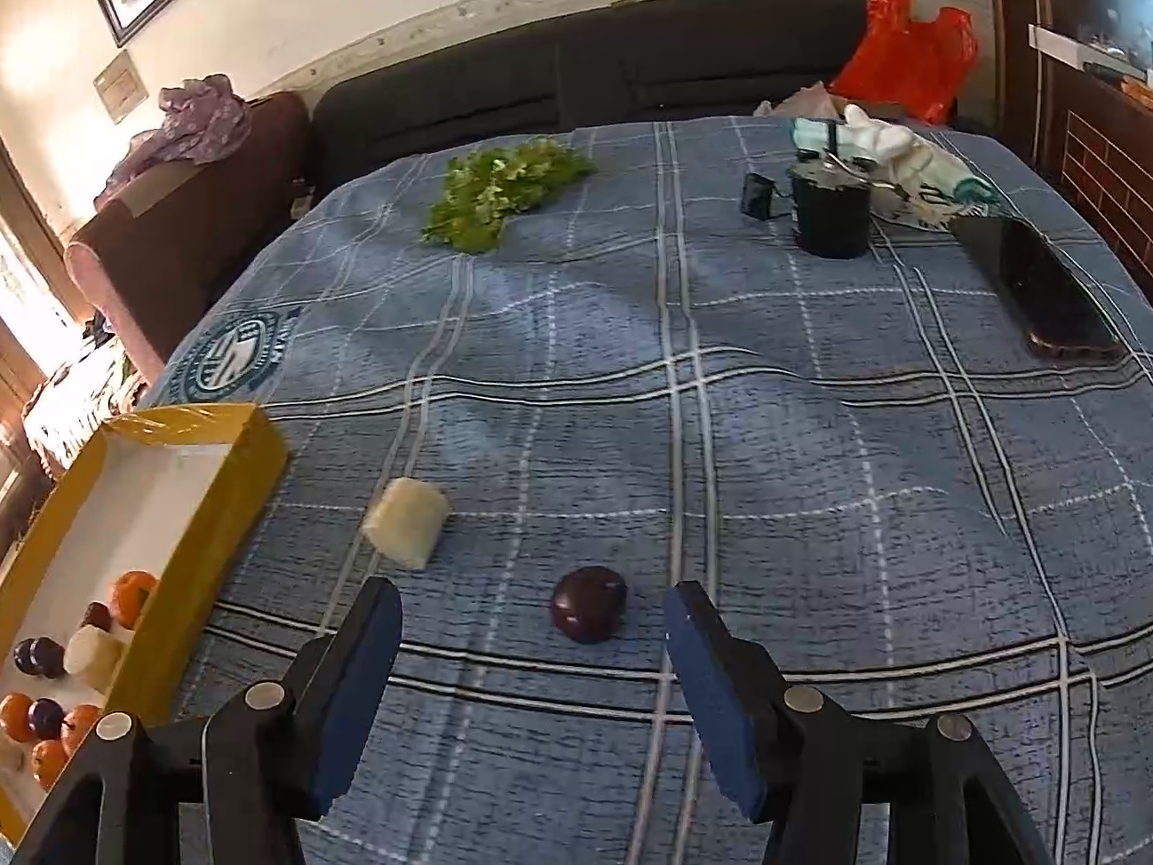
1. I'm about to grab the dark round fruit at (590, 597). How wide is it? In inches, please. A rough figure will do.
1 inch
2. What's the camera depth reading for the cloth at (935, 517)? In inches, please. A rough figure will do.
7 inches
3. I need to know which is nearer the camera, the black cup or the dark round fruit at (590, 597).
the dark round fruit
